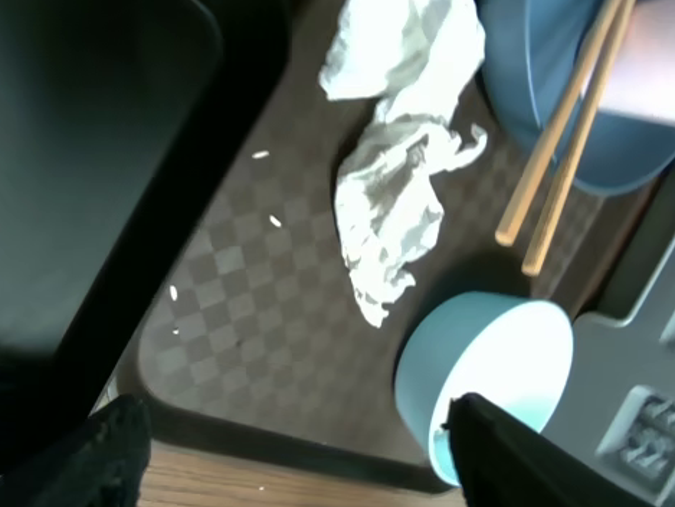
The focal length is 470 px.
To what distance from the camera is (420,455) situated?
0.334 metres

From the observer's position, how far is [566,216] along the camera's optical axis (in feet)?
1.138

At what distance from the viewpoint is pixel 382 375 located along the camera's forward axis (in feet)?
0.940

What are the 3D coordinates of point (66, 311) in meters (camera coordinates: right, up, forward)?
(-0.107, -0.023, 0.175)

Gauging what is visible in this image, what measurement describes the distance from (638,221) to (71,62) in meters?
0.421

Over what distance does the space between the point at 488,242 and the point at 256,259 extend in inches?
6.33

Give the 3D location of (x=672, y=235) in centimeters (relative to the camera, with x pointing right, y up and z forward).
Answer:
(25.4, 1.4, 37.6)

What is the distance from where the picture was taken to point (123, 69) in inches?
6.37

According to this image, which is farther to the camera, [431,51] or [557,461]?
[431,51]

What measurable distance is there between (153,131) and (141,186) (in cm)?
2.2

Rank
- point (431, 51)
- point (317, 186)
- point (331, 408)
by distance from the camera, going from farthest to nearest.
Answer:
point (331, 408), point (317, 186), point (431, 51)

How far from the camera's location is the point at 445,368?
0.252m

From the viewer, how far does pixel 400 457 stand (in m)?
0.322

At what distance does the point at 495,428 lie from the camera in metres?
0.079

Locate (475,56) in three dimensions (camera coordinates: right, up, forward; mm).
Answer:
(63, 91, 222)

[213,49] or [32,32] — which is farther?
[213,49]

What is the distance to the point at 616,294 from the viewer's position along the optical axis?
1.287 ft

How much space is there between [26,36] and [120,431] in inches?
5.39

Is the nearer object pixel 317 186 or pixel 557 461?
pixel 557 461

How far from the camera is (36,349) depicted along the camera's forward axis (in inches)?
6.77

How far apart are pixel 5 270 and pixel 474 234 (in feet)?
0.808

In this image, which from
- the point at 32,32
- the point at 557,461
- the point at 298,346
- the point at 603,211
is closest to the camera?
the point at 557,461

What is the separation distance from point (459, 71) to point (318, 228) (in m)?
0.097
